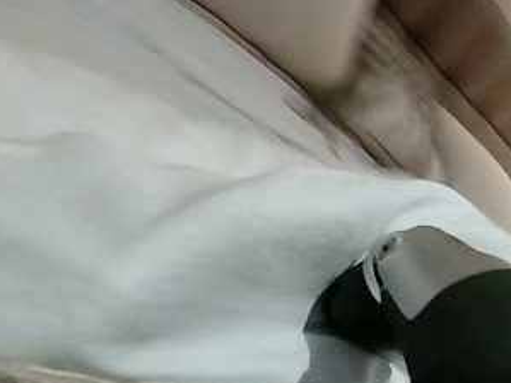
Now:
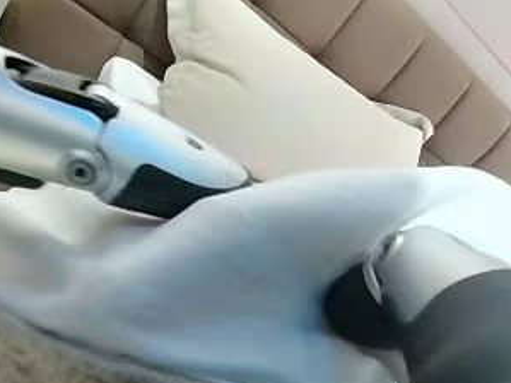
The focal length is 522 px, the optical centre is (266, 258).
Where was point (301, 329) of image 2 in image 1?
moved
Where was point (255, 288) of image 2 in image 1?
moved
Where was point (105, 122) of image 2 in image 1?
moved
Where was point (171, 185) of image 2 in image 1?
moved
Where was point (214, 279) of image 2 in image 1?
moved
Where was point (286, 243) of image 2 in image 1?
moved
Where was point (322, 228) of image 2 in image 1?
moved
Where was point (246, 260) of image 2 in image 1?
moved
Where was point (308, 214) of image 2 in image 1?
moved
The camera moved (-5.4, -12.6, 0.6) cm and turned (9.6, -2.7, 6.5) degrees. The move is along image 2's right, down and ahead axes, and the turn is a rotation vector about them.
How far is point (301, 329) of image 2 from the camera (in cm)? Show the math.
Match in image 1: it moved, so can't triangulate
Depth by eye ≈ 10.3 cm
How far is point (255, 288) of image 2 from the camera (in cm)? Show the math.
Match in image 1: it moved, so can't triangulate
Depth by eye ≈ 9.7 cm
